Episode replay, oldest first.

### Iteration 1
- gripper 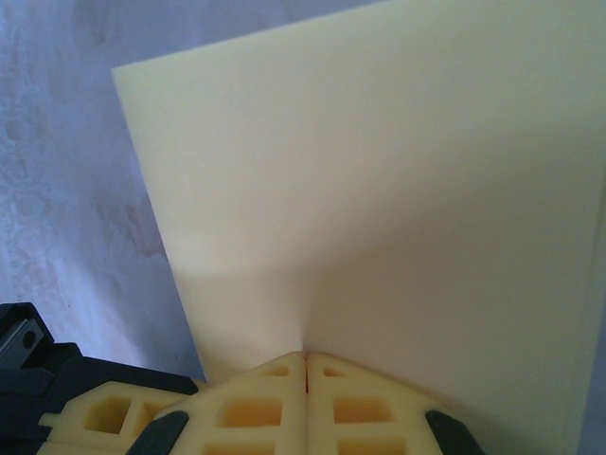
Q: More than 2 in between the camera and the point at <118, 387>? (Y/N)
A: Y
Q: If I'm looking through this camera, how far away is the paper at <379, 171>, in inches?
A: 2.7
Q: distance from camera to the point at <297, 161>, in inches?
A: 3.2
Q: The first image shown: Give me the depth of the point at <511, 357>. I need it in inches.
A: 2.4

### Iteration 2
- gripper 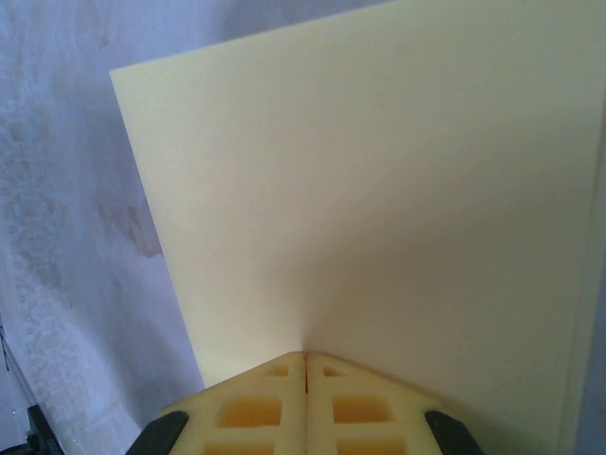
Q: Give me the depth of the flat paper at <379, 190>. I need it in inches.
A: 2.8
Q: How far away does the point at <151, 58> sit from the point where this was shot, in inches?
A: 4.9
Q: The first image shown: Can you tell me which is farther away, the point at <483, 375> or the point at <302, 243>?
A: point at <302, 243>
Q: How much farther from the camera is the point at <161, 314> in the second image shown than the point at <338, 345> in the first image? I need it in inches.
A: 2.7
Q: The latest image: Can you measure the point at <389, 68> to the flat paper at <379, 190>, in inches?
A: 0.9
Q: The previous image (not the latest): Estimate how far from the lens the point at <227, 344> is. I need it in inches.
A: 4.6
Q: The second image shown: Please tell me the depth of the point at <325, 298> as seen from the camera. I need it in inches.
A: 3.3
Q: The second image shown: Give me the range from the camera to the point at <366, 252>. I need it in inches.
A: 2.9
